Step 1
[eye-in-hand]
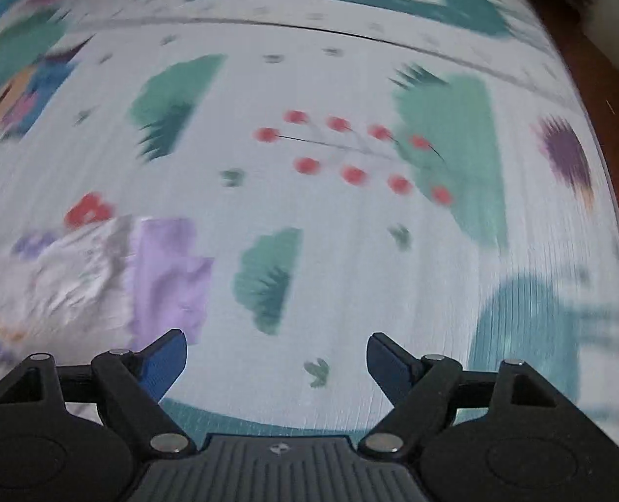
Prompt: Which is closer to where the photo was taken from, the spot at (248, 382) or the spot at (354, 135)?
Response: The spot at (248, 382), by the look of it.

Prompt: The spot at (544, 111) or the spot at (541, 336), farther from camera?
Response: The spot at (544, 111) is more distant.

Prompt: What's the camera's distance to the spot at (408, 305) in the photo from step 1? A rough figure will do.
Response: Its depth is about 34 centimeters.

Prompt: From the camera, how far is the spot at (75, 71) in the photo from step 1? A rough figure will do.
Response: Close to 47 centimeters.

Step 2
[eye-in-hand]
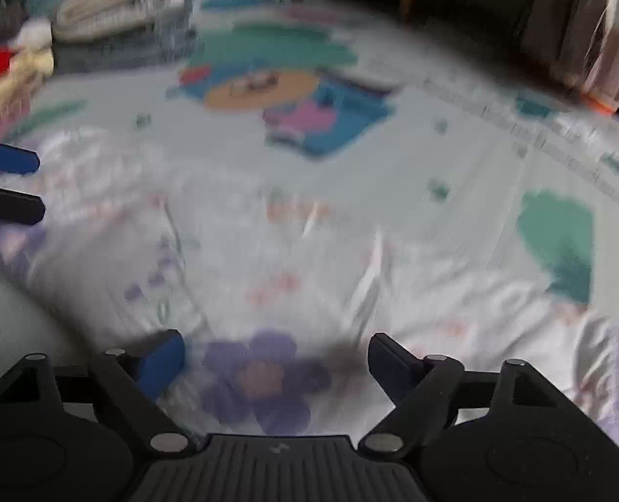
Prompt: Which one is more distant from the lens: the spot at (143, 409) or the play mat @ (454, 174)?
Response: The play mat @ (454, 174) is farther.

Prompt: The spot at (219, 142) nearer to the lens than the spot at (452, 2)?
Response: Yep

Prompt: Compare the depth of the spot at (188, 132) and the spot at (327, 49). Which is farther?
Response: That would be the spot at (327, 49).

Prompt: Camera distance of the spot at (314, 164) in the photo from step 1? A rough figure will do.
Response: Close to 40 centimeters.

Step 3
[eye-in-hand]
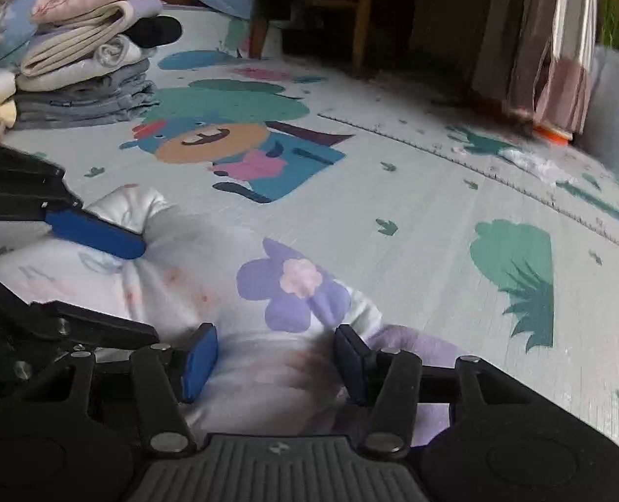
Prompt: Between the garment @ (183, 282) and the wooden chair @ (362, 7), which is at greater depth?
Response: The wooden chair, it's more distant.

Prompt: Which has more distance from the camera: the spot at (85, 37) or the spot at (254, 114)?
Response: That would be the spot at (254, 114).

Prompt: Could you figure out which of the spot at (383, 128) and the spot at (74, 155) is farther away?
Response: That's the spot at (383, 128).

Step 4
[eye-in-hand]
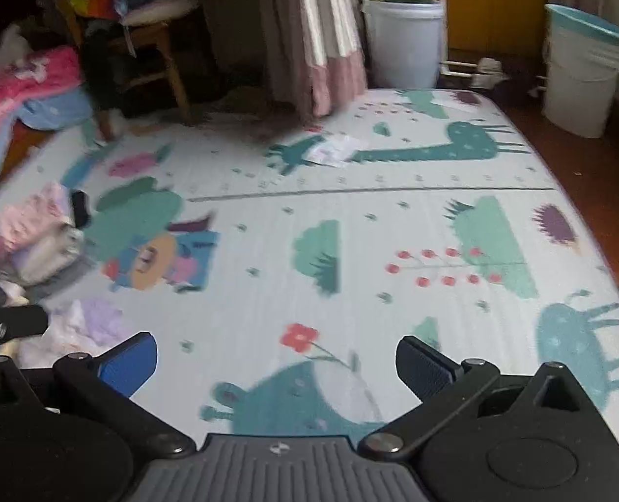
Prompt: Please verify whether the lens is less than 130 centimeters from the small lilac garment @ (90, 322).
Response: Yep

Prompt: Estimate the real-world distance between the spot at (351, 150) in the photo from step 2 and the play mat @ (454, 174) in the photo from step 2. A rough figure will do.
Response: Around 10 centimeters.

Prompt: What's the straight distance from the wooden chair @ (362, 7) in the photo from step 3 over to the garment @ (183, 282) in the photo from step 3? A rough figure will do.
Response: 101 centimeters or so.

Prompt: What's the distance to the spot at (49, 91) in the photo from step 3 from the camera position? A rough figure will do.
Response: Estimated at 40 centimeters.

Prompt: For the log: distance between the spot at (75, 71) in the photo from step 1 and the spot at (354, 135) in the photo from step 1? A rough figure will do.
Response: Straight line: 47 centimeters.

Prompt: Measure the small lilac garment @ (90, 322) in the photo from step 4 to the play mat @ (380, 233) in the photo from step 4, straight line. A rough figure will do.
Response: Best guess: 60 centimeters.

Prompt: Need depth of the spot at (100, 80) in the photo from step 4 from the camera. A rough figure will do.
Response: Its depth is about 110 centimeters.

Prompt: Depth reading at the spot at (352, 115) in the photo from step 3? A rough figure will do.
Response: The spot at (352, 115) in the photo from step 3 sits about 60 centimeters away.

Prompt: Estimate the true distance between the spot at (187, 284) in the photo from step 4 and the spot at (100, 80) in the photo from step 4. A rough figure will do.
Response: Roughly 96 centimeters in a straight line.

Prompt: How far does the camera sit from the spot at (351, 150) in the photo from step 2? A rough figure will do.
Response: Somewhere near 33 centimeters.

